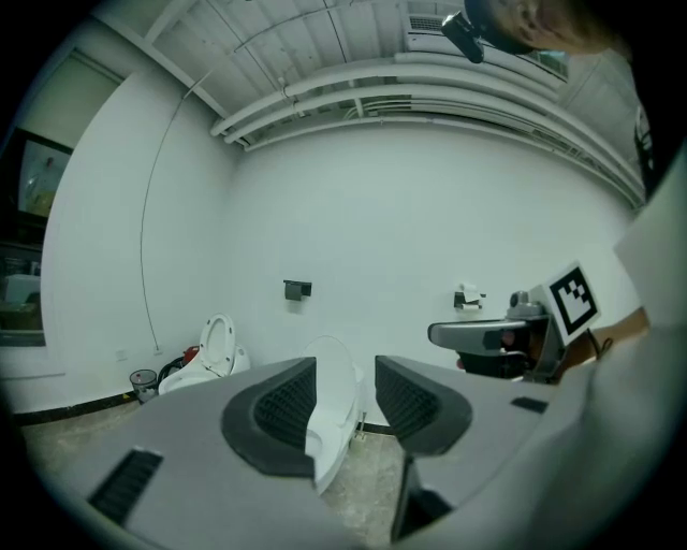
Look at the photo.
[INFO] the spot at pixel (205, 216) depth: 49.7 inches
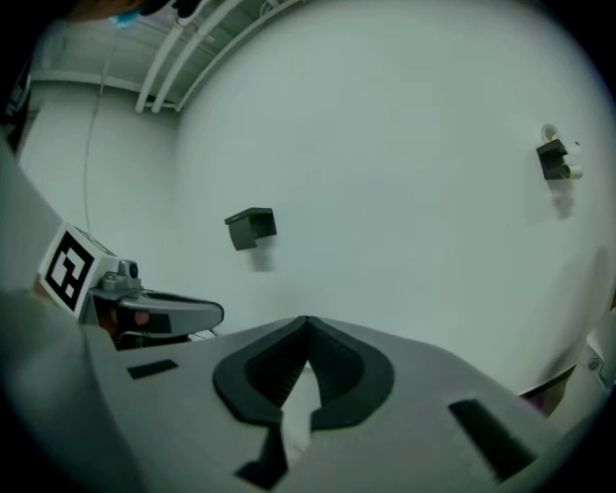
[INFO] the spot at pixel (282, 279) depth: 22.7 inches
